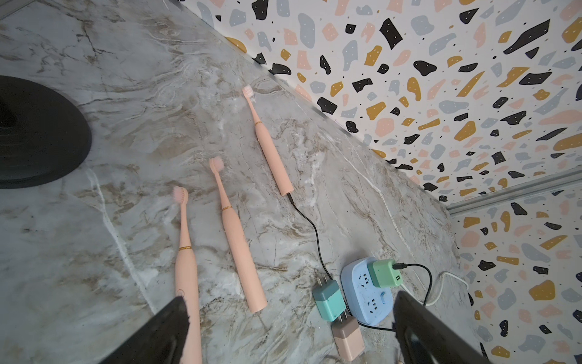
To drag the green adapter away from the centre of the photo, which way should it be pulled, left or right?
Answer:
right
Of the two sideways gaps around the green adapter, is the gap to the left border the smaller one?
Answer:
no
